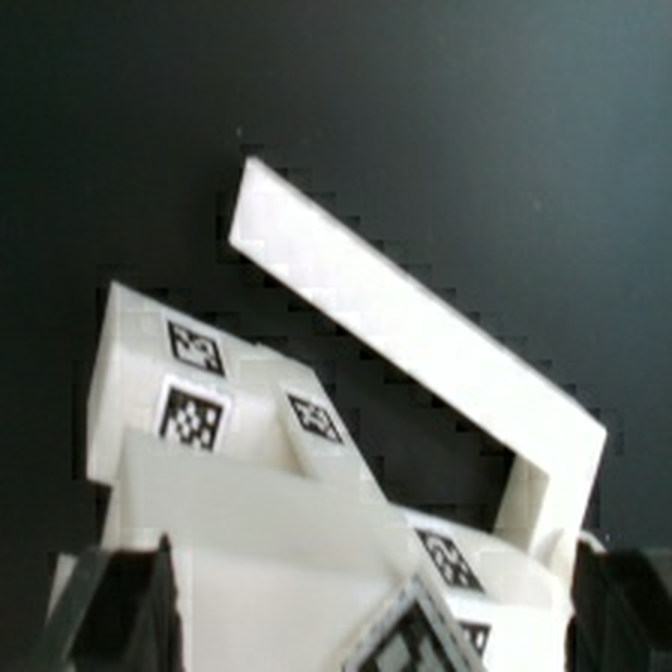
(1) The point at (292, 574) and the point at (169, 67): which of them is farther from the lens? Tell me briefly.
Solution: The point at (169, 67) is farther.
(2) What distance separates the angled white bar @ (406, 316) from the point at (169, 67), in mm? No need to be exact. Tell me briefly.
Solution: ~118 mm
(3) Give the depth of the angled white bar @ (406, 316) relative to the camera. Give it in mm. No need to be exact. Tell me briefly.
Solution: It's about 195 mm away.
(4) Could you tell me how far apart the point at (67, 376) and the point at (205, 370) really are, in mm? No need to be exact. Tell me briefly.
Solution: Roughly 85 mm.
(5) Assess if the point at (67, 376) is at a larger distance from the camera than the point at (205, 370). (Y/N)
Solution: Y
